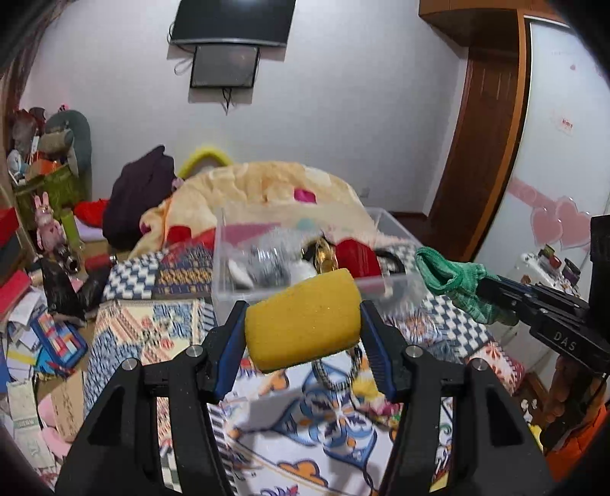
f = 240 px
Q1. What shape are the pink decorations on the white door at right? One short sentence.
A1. They are heart-shaped.

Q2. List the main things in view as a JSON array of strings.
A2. ["yellow block", "robot grippers", "clear plastic bin", "patterned bedding", "cream blanket", "green cloth", "wall-mounted screen", "pink bunny toy", "wooden door"]

Q3. How far off is the patterned cover at <313, 420> from whoever took this picture? Report lengths in m.
A3. about 0.161 m

Q4. does the camera sit more than 0.05 m from the yellow sponge at <303, 324>
Return a boolean.
A4. true

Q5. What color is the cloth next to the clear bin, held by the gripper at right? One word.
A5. Green

